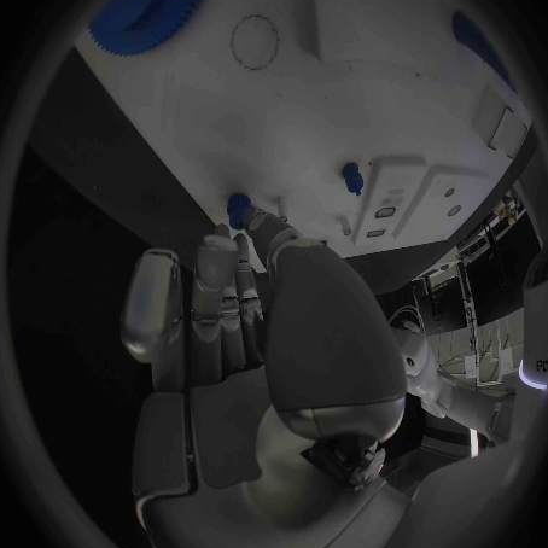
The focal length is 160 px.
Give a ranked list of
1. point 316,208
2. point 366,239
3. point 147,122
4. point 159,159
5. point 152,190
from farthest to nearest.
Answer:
point 366,239
point 316,208
point 152,190
point 159,159
point 147,122

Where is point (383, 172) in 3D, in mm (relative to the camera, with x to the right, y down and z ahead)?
(90, -67, 106)

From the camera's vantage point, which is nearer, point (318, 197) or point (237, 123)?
point (237, 123)

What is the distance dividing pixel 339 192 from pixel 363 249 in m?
0.135

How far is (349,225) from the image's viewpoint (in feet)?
0.544

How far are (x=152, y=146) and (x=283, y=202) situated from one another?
11.5cm

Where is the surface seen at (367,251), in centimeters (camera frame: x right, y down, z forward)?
(15.9, -3.0, 24.7)

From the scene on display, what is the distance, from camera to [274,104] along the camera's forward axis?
75mm

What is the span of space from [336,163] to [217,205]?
0.110m

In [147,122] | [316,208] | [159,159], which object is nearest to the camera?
[147,122]

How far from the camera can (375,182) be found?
11.6 centimetres

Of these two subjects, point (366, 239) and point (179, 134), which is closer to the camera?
point (179, 134)

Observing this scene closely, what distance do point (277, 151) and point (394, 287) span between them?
612mm

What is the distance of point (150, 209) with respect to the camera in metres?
0.135

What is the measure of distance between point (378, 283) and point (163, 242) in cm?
52.9

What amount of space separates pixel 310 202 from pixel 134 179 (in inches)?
6.54

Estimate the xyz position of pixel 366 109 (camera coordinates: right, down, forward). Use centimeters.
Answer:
(5.9, -8.4, 7.3)

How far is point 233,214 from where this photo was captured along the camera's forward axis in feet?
0.431

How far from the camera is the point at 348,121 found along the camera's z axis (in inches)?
3.23

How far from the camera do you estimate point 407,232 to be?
18.4cm

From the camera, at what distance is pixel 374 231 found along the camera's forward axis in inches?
7.05

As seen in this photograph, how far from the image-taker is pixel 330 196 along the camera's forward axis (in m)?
0.142
